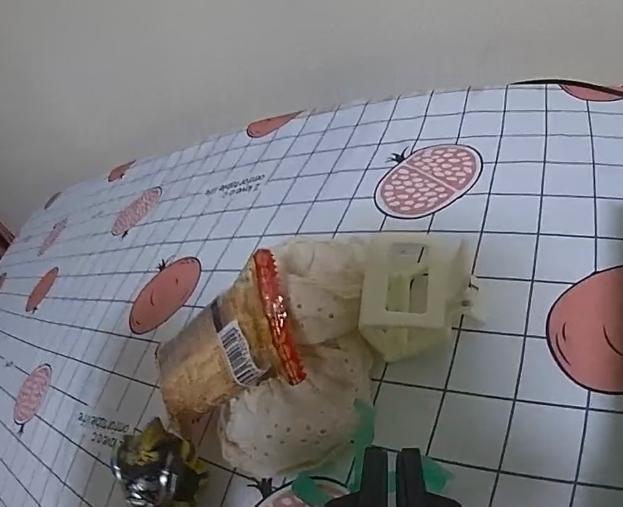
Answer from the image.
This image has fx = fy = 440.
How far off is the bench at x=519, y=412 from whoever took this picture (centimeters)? 14.1 centimetres
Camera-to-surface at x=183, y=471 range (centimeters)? 16.1 centimetres
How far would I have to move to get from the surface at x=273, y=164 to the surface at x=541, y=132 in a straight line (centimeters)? 20.0 centimetres
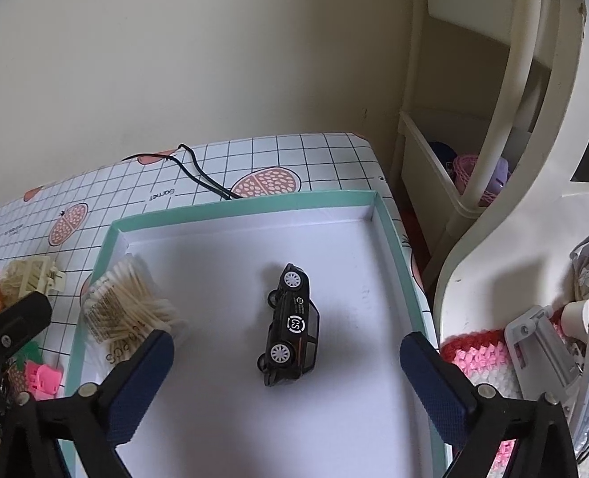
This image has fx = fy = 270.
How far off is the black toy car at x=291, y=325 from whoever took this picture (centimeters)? 13.9 centimetres
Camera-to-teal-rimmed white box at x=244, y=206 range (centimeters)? 20.5 centimetres
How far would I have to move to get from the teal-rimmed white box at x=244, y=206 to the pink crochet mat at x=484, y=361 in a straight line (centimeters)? 21.9 centimetres
